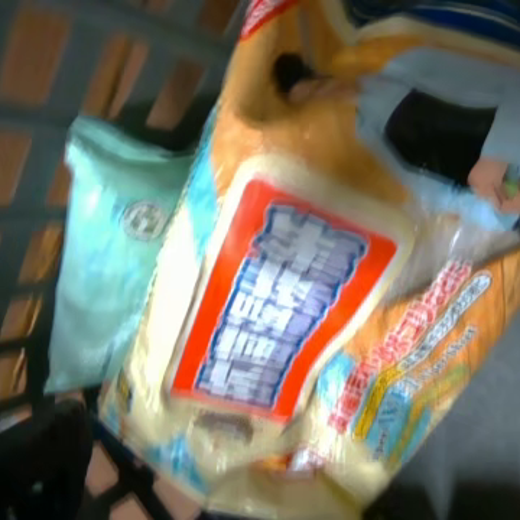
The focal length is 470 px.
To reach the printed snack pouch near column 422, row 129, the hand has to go right.
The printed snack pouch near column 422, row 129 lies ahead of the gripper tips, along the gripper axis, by 0.048 m.
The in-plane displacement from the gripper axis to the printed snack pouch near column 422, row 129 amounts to 0.028 m right and 0.050 m up.
